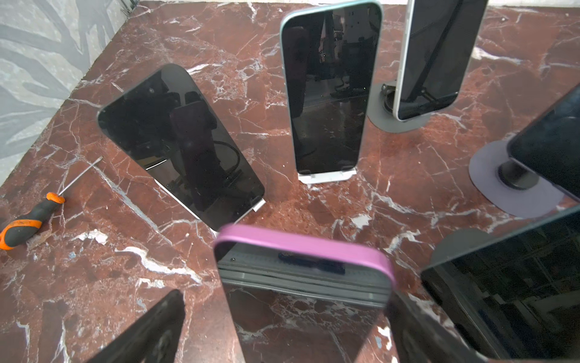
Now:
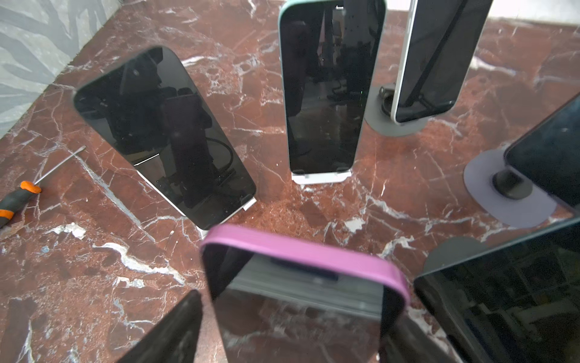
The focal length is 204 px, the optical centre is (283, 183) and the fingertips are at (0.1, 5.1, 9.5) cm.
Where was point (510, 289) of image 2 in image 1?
[529, 279]
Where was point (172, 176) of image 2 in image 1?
[180, 178]
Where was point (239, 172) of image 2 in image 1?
[246, 173]
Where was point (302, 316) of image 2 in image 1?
[312, 309]
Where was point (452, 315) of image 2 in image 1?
[464, 306]
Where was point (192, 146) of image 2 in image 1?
[201, 152]
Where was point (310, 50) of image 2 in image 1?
[310, 55]
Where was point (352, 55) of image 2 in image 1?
[353, 50]
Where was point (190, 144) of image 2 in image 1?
[199, 151]
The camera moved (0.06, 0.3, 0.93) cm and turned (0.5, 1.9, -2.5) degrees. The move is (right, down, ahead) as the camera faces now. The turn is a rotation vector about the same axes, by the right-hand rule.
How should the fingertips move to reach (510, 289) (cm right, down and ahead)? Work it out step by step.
Match in image 1: (529, 279)
Lens distortion: small
With the camera's turn undone = (529, 279) rotated by (-0.5, -1.9, 2.5) degrees = (510, 288)
Shift in y = 288 - 289 = -1 px, too small to triangulate
Estimated depth ~ 12.8 cm
Right of the camera ~ 14.3 cm
Down from the camera ~ 6.2 cm
From the fingertips = (right, down, depth) - fingertips = (14.3, 6.2, 12.8) - (0.1, 5.1, 9.5) = (14.2, 1.1, 3.3) cm
Is that point where the fingertips would close? no
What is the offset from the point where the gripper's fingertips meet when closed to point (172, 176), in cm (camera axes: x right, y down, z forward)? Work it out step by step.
Match in image 1: (180, 178)
Lens distortion: small
With the camera's turn undone = (180, 178) rotated by (-0.5, -1.9, 2.5) degrees = (172, 175)
Shift in y = 175 - 176 = -1 px, too small to triangulate
Estimated depth ~ 17.5 cm
Right of the camera = (x - centre x) * depth / focal length = (172 - 283) * 17.5 / 204 = -9.5 cm
Down from the camera = (y - centre y) * depth / focal length = (176 - 183) * 17.5 / 204 = -0.6 cm
From the fingertips = (right, down, depth) - fingertips = (-9.5, -0.6, 17.5) - (0.1, 5.1, 9.5) = (-9.6, -5.7, 8.0) cm
Is that point where the fingertips would close? no
